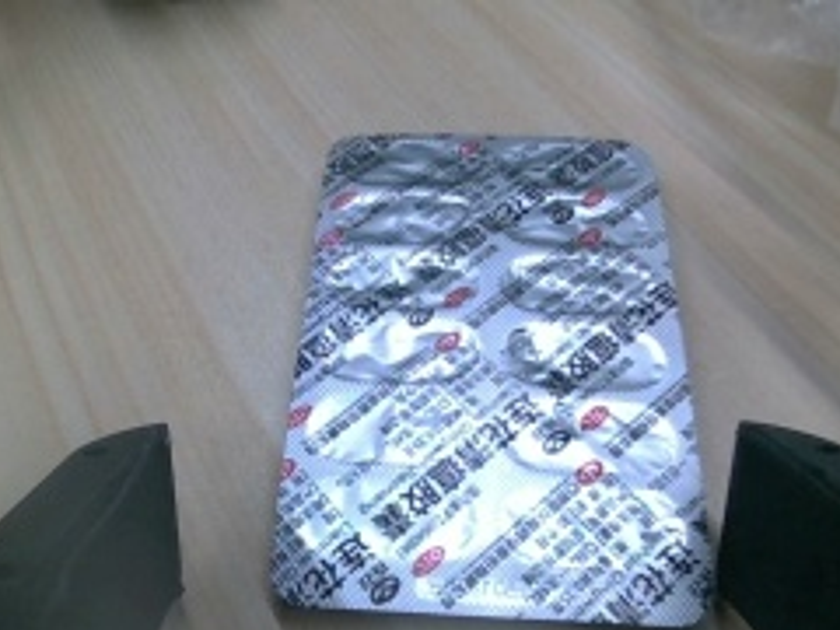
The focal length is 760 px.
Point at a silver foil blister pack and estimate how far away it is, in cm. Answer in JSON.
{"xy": [491, 495], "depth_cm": 10.7}
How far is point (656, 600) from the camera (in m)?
0.101
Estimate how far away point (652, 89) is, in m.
0.154
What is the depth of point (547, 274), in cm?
12.5
